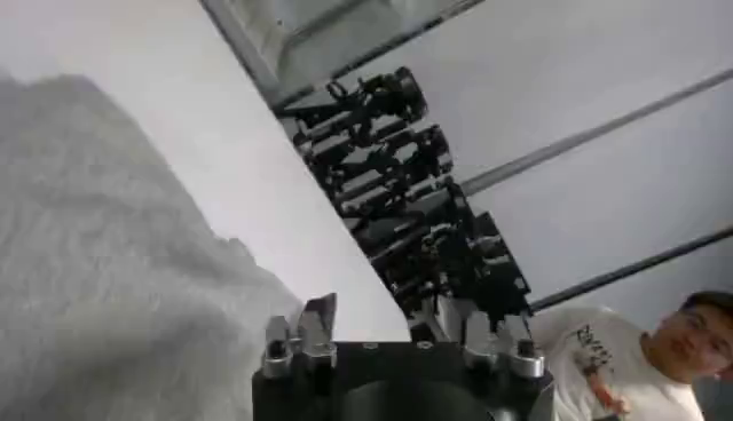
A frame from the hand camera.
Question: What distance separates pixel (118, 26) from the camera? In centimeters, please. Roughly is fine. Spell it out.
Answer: Thirty-one centimetres

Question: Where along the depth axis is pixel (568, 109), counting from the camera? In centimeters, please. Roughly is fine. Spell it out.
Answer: One hundred eighty-one centimetres

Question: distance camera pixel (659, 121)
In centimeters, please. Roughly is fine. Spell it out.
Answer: One hundred ninety-four centimetres

